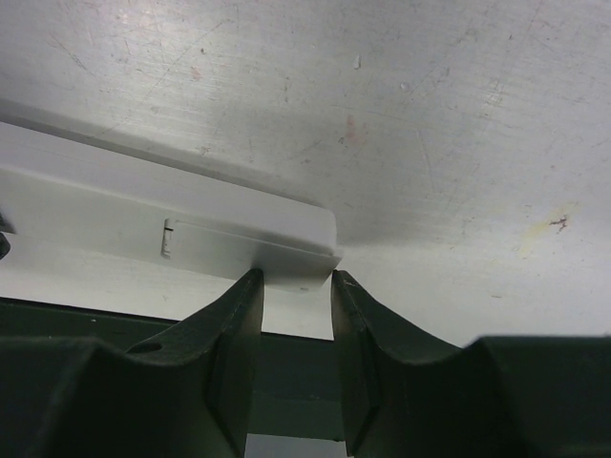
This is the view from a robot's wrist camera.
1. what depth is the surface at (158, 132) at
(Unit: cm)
13.0
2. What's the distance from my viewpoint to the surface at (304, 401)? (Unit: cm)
26.0
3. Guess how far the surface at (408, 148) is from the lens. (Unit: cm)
13.5
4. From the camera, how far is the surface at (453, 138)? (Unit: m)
0.133
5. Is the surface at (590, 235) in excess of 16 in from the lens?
nope
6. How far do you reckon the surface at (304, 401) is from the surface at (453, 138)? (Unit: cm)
20.5
